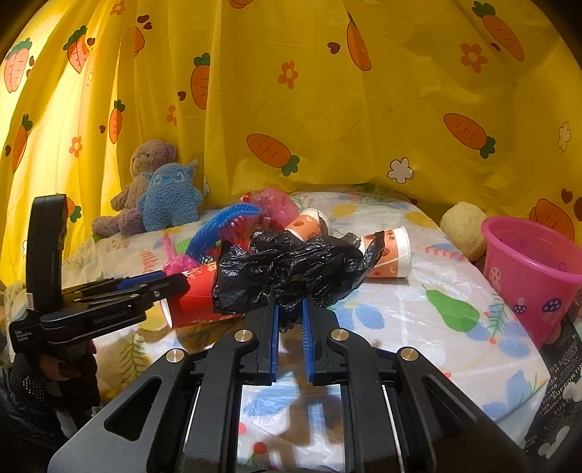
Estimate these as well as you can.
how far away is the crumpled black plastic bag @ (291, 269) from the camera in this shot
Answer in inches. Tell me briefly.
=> 4.9 inches, roughly.
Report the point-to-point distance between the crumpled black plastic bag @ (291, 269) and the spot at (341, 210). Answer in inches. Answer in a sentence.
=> My estimate is 16.8 inches.
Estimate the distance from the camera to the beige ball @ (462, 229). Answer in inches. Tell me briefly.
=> About 15.3 inches.
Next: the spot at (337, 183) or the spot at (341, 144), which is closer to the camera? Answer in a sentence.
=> The spot at (341, 144) is closer.
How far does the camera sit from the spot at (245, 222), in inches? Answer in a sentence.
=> That's 10.7 inches.
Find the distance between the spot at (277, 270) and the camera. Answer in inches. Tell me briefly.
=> Roughly 5.0 inches from the viewpoint.
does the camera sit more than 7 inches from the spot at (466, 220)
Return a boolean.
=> true
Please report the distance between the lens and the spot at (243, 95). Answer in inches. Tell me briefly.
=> 20.6 inches from the camera.
